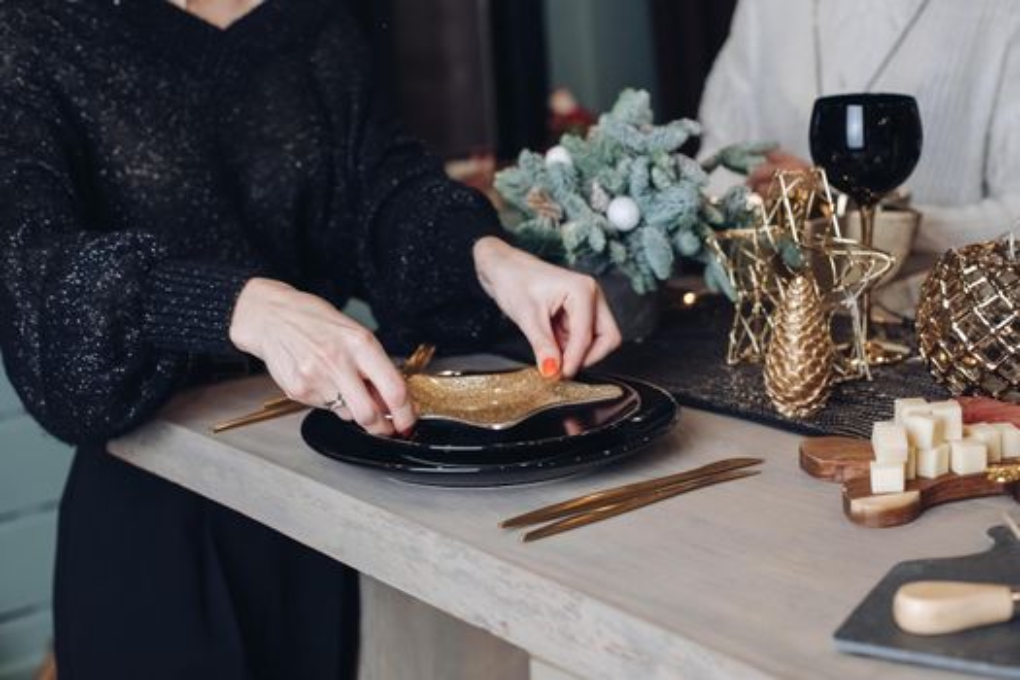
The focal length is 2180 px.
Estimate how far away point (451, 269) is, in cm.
201.9
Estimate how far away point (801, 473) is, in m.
1.604
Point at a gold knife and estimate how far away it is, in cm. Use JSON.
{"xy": [624, 492], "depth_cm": 156.2}
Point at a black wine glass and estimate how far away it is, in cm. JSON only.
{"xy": [867, 160], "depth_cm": 180.8}
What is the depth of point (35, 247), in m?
1.800
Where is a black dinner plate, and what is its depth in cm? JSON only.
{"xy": [504, 455], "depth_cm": 158.3}
